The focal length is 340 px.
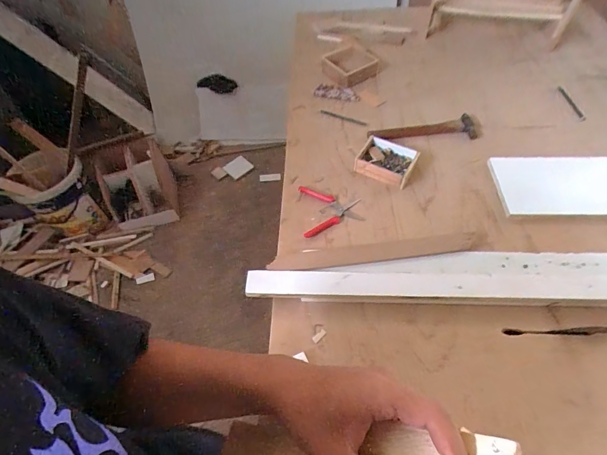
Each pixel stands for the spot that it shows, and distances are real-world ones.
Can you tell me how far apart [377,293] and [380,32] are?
0.93 metres

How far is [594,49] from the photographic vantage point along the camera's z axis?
1075 mm

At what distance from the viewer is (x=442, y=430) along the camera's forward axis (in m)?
0.21

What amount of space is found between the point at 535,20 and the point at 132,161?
5.795 feet

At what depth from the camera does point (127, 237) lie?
5.691 feet

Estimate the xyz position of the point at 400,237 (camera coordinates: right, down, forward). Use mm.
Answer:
(221, 23, 780)

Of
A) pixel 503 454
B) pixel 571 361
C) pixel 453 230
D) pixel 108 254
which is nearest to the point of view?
pixel 503 454

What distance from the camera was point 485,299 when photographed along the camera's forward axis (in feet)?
2.28

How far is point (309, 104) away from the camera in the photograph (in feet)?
3.59

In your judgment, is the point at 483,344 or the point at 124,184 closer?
the point at 483,344

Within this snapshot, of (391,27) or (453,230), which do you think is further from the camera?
(391,27)

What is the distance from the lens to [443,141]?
0.95 metres

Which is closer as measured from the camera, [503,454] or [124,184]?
[503,454]

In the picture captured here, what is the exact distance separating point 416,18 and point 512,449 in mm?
1313

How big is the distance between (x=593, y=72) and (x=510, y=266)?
0.81 meters

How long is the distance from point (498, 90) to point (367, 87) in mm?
433

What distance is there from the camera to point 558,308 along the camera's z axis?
677 mm

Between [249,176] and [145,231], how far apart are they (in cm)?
59.9

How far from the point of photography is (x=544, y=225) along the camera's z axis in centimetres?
79.3

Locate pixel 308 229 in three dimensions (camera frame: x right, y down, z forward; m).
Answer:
(0.011, 0.006, 0.824)

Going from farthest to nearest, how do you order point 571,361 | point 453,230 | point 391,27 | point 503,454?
point 391,27, point 453,230, point 571,361, point 503,454

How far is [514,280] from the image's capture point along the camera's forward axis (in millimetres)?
711

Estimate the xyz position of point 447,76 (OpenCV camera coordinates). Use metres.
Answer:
(0.473, -0.498, 1.128)
